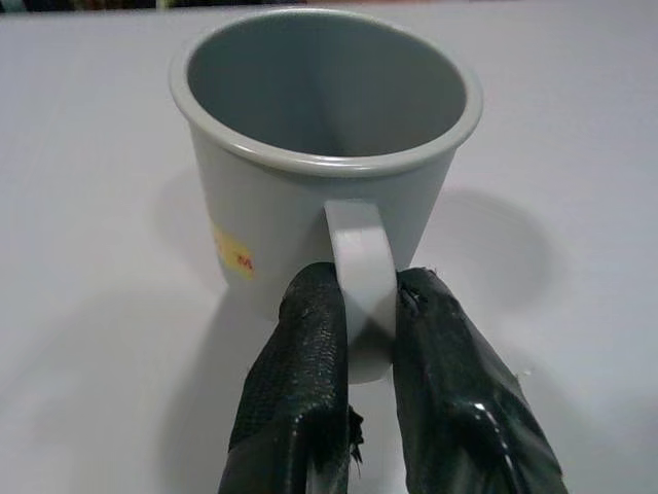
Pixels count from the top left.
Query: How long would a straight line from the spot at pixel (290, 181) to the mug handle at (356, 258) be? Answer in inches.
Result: 0.9 in
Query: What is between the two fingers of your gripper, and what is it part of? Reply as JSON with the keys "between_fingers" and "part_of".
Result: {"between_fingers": "handle", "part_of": "mug"}
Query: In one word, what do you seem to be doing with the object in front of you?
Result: Grasping
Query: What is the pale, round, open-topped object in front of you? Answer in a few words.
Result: A mug
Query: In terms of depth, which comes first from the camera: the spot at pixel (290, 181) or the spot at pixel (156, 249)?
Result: The spot at pixel (290, 181)
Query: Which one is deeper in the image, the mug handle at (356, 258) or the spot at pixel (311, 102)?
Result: The spot at pixel (311, 102)
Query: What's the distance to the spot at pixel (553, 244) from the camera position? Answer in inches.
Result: 9.0 in
